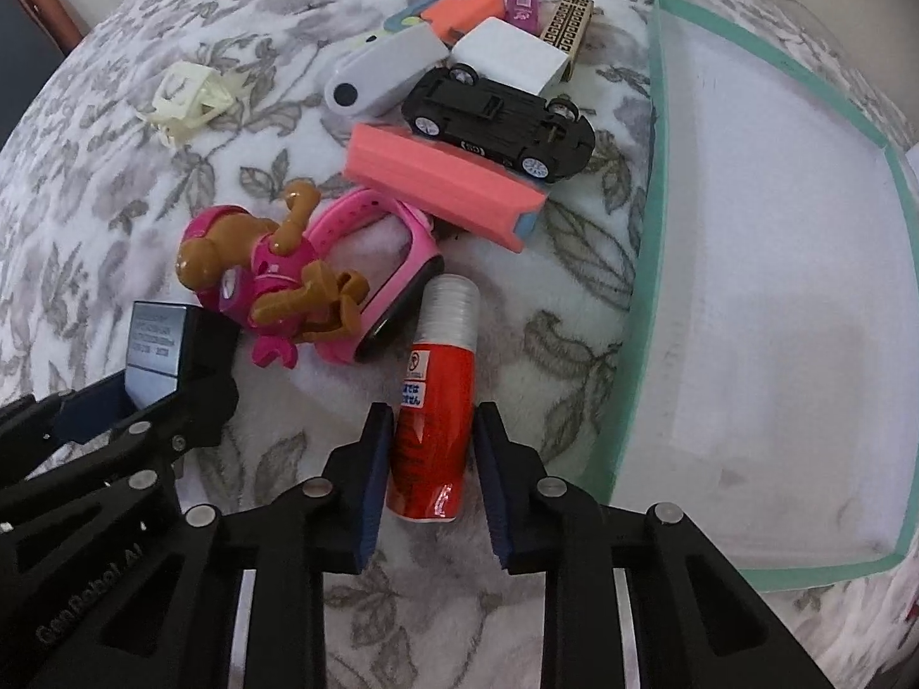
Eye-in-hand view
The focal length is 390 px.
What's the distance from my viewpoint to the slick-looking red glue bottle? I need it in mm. 110 millimeters
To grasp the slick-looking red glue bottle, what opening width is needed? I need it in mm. 22 millimeters
